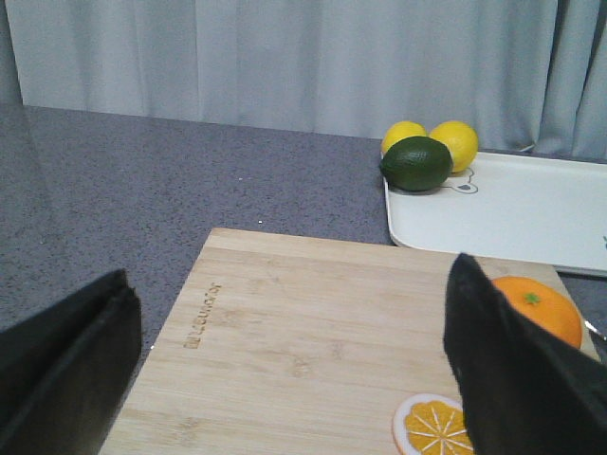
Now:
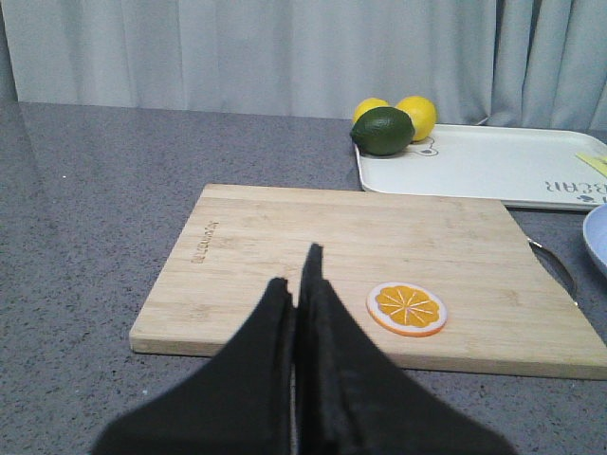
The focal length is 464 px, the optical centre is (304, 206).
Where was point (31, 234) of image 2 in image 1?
[10, 288]
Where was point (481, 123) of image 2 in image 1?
[526, 150]
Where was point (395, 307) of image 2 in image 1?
[428, 438]
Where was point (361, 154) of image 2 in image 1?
[390, 190]
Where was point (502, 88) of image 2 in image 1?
[554, 112]
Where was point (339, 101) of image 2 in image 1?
[367, 119]
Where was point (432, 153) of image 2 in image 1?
[471, 189]
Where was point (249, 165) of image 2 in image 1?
[264, 198]
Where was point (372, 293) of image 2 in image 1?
[400, 411]
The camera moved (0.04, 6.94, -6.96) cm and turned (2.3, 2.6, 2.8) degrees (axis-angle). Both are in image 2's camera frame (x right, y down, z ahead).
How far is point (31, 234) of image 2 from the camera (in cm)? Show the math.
Same point in image 1: (10, 288)
Lens distortion: small
Corrected for the turn = (10, 288) rotated by (-2.3, -2.6, -2.8) degrees = (-18, 326)
Disparity in y = 326 − 234 = 92 px
Pixels from centre = 326 − 206 = 120 px
Depth = (focal length × move down − pixels from centre × move ahead) / disparity = (464 × 6.94 − 120 × (-6.96)) / 92 = (3220.16 − (-835.2)) / 92 = 4055.36 / 92 = 44.1 cm
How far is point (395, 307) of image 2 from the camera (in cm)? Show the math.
Same point in image 1: (428, 438)
Lens distortion: small
Corrected for the turn = (428, 438) rotated by (-2.3, -2.6, -2.8) degrees = (420, 453)
Disparity in y = 453 − 307 = 146 px
Pixels from centre = 453 − 206 = 247 px
Depth = (focal length × move down − pixels from centre × move ahead) / disparity = (464 × 6.94 − 247 × (-6.96)) / 146 = (3220.16 − (-1719.12)) / 146 = 4939.28 / 146 = 33.8 cm
